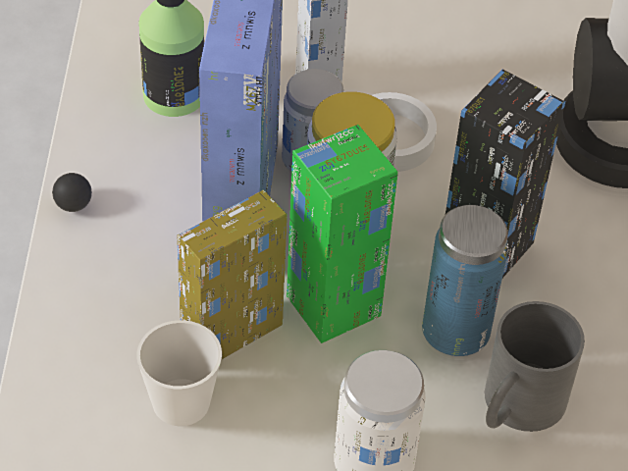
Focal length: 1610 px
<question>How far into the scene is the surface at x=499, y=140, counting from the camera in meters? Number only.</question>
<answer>1.45</answer>
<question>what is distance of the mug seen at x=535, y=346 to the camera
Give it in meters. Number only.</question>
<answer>1.51</answer>
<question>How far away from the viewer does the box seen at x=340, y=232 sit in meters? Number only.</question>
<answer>1.42</answer>
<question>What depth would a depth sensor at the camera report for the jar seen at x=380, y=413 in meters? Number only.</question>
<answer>1.33</answer>
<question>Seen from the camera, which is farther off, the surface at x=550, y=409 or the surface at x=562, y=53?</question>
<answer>surface at x=562, y=53</answer>
